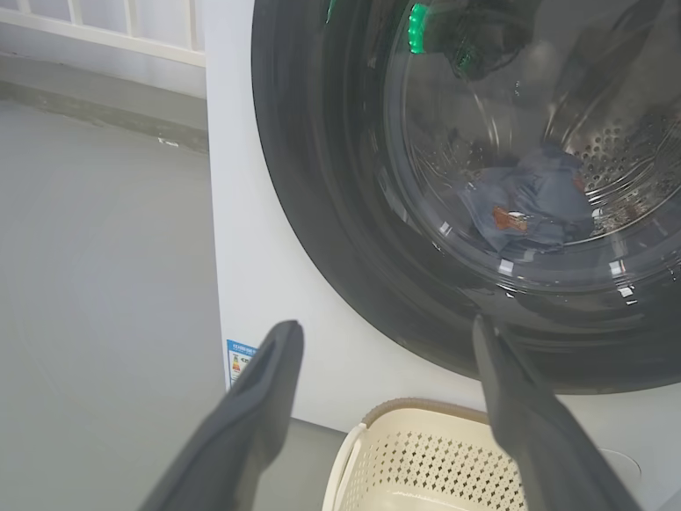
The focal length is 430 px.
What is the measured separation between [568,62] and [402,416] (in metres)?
0.387

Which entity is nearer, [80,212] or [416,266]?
[416,266]

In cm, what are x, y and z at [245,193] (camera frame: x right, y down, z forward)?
(-8.8, -5.8, 42.6)

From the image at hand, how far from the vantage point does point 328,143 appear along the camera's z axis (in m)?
0.356

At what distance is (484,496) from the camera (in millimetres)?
502

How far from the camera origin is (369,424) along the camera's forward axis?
17.61 inches

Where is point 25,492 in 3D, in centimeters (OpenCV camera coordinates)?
(-34.7, 26.2, 48.7)

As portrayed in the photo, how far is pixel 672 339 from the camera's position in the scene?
0.319 m

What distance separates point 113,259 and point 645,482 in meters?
0.929

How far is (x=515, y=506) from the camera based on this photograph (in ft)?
1.603

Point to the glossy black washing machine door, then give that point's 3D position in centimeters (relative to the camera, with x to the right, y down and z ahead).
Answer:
[330, 209], at (-0.7, -3.9, 37.6)

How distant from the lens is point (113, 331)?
2.320ft

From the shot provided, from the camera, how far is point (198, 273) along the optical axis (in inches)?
33.37

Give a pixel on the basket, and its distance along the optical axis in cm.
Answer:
[438, 492], 51.8 cm

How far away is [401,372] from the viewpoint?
480 mm

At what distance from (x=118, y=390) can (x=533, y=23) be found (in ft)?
2.132

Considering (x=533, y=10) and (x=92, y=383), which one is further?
(x=92, y=383)

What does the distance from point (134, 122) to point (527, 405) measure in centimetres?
138.6

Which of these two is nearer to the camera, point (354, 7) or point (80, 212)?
point (354, 7)

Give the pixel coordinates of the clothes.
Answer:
(527, 209)
